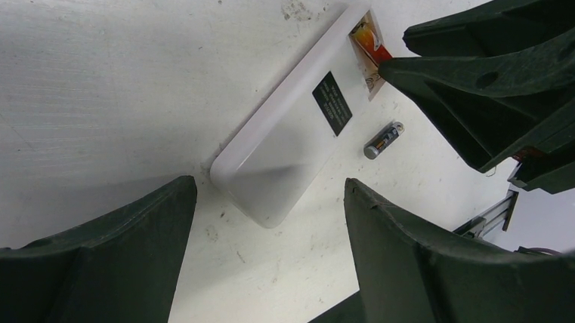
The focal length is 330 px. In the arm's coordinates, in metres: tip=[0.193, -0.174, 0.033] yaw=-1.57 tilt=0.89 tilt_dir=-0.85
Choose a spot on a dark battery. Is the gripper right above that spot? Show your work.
Dark battery: pixel (383, 141)
Going straight down, the gripper lands at: (256, 176)
Gap right in the image ≈ 0.128 m
Gap up in the image ≈ -0.014 m (measured in the arm's xy plane; from this camera angle, the point appears above the landing spot)
Image right, in the arm's axes = (cos(yaw), sin(yaw)) = (cos(-1.57), sin(-1.57)) = (0.001, -1.000)
Image up, in the arm's axes = (-sin(yaw), cos(yaw)) = (1.000, 0.001)
Move = gap right · image right + gap up · image up = 0.128 · (0.001, -1.000) + (-0.014) · (1.000, 0.001) = (-0.014, -0.128) m
New position = tip + move = (0.193, -0.174) + (-0.014, -0.128) = (0.179, -0.302) m
Distance to move = √((-0.014)² + (-0.128)²) = 0.129 m
Lined up (within 0.02 m)? 0.129 ≥ 0.02, so no
